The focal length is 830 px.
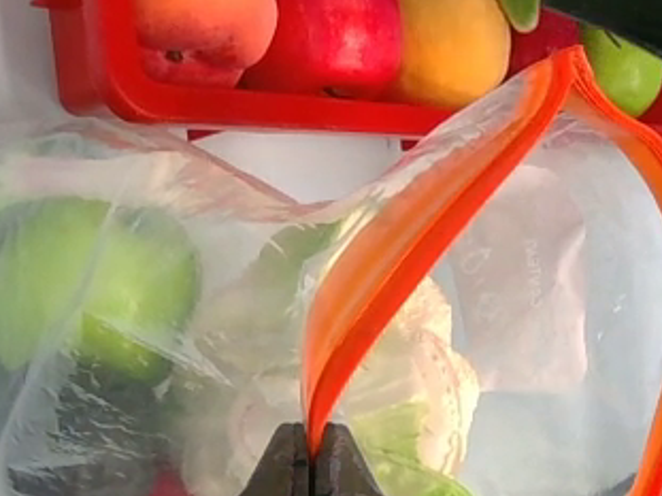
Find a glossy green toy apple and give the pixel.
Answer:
(88,284)

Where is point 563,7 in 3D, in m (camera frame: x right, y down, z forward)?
(0.090, -0.092, 0.335)

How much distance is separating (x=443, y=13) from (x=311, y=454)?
33.7 cm

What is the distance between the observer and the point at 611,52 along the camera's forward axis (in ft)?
1.752

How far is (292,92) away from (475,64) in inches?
4.17

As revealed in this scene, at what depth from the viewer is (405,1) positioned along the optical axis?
43.0 centimetres

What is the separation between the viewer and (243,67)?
35.3 centimetres

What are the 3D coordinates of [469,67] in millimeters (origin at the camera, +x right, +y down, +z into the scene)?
(69, -90, 431)

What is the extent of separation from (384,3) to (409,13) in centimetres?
4.4

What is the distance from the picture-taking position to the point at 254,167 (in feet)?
1.397

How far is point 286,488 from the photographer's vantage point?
10.7cm

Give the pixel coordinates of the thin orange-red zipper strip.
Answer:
(433, 207)

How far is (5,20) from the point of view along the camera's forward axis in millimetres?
347

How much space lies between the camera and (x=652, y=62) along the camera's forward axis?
546 mm

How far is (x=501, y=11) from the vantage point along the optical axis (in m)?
0.438
